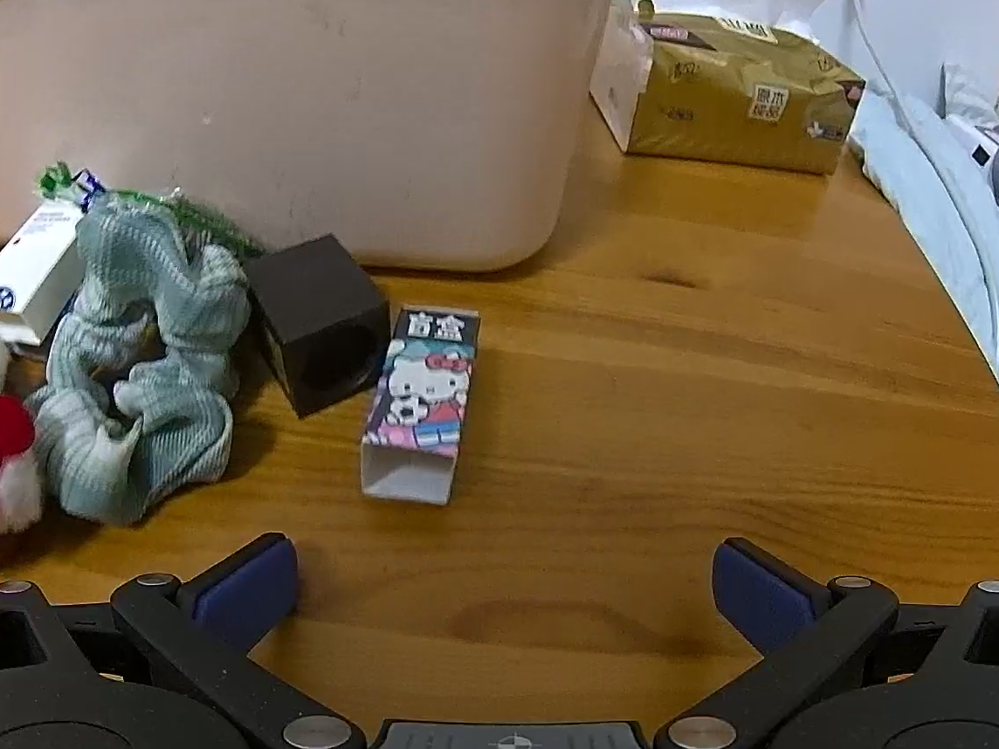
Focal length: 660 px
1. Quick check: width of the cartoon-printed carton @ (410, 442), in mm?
about 23 millimetres
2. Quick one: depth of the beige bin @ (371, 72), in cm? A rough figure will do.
about 16 centimetres
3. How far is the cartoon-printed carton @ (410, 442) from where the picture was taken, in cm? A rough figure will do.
about 15 centimetres
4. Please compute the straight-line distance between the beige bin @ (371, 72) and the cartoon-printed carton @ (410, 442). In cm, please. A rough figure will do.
about 10 centimetres
